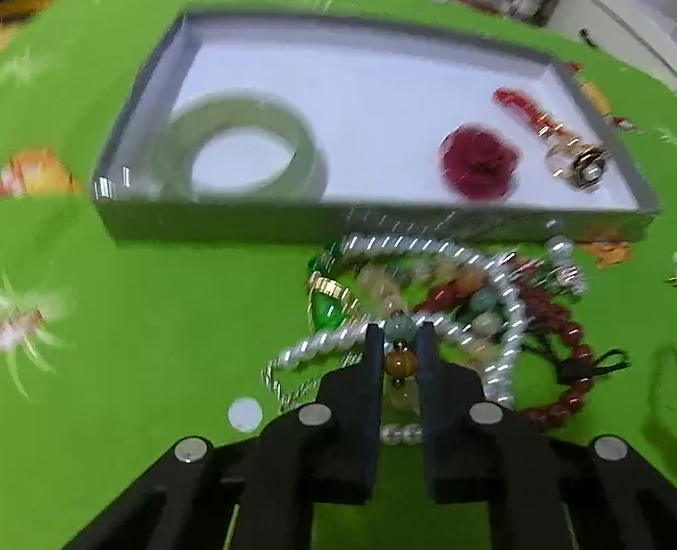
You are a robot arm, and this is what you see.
Which has the larger distance to the camera, pixel (297, 465) or pixel (427, 216)?
pixel (427, 216)
Which has the larger distance to the camera, pixel (102, 370) or pixel (615, 219)?
pixel (615, 219)
Which has the larger distance to the camera, pixel (347, 35) or pixel (483, 456)?
pixel (347, 35)
